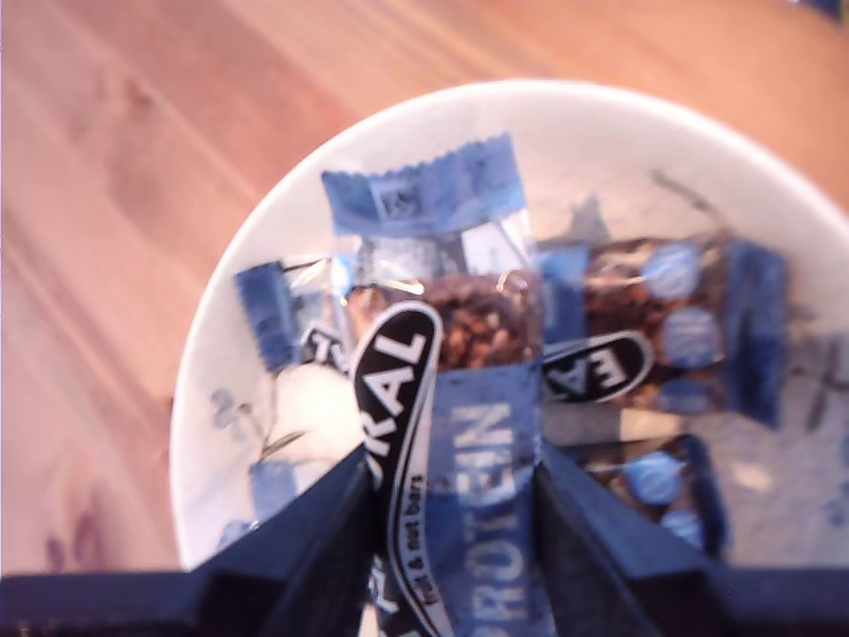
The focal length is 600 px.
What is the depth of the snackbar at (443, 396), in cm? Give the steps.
True size ≈ 3.3 cm
Edge pixels: (360, 407), (541, 384)
Apparent size = √((541 − 360)² + (407 − 384)²) = 182 px
Depth = focal length × true size / apparent size = 600 × 3.3 / 182 = 10.9 cm
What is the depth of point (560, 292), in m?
0.134
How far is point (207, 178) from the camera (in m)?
0.230
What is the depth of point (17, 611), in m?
0.054
